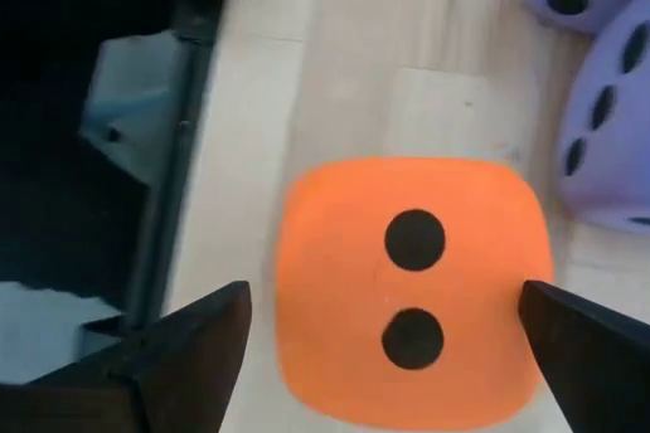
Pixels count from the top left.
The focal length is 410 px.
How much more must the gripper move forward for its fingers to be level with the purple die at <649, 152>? 3.0 cm along the approach axis.
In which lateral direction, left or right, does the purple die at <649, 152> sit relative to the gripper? Looks like right.
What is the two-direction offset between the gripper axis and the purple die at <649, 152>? Move 8.4 cm to the right and 3.3 cm up.
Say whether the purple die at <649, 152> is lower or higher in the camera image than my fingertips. In the camera image, the purple die at <649, 152> appears higher than the fingertips.
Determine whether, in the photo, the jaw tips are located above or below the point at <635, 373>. In the photo, the jaw tips are above the point at <635, 373>.
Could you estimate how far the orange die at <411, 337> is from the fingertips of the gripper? Looks like 1.3 cm.
